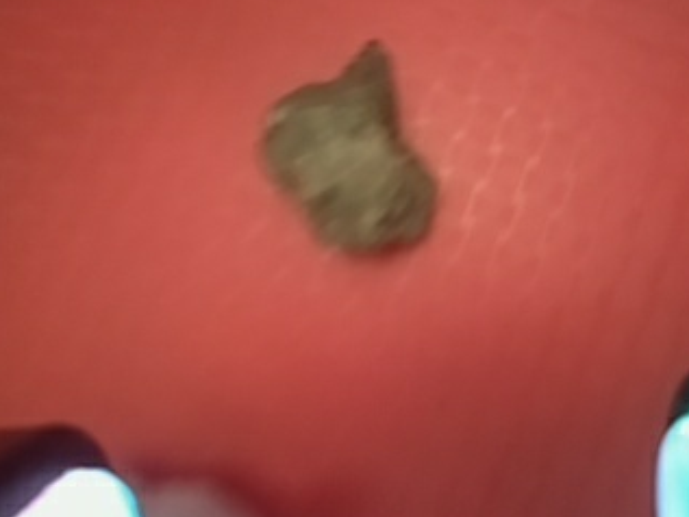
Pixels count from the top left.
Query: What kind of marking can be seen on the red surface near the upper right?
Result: Faint, pale, net-like lines
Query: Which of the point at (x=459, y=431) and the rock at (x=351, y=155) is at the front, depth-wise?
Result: rock at (x=351, y=155)
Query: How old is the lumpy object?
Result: The photo can't show how old it is.
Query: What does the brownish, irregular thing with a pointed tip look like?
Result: A small rock or clump
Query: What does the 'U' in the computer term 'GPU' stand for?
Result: Unit
